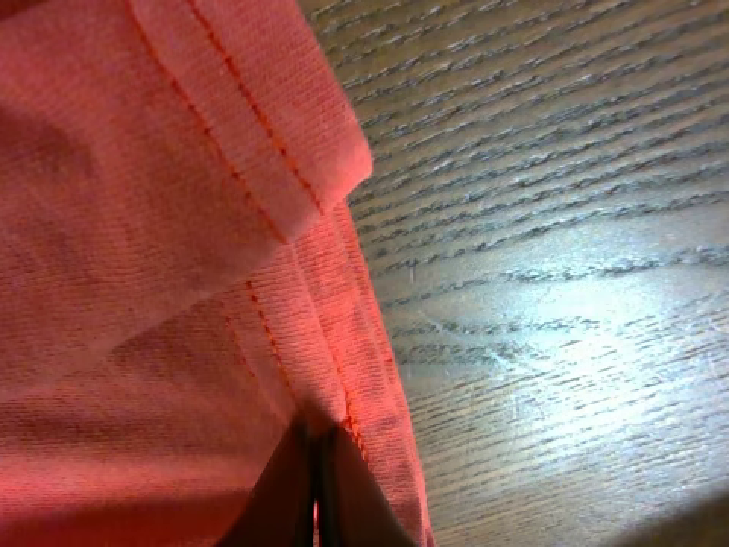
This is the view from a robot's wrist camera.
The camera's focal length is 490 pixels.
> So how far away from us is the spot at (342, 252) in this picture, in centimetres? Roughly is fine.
8 centimetres
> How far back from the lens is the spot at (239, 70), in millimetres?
69 millimetres
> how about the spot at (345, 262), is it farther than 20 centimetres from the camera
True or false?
false
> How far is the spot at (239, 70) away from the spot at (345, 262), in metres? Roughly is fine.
0.03 metres
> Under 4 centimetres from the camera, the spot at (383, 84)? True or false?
false
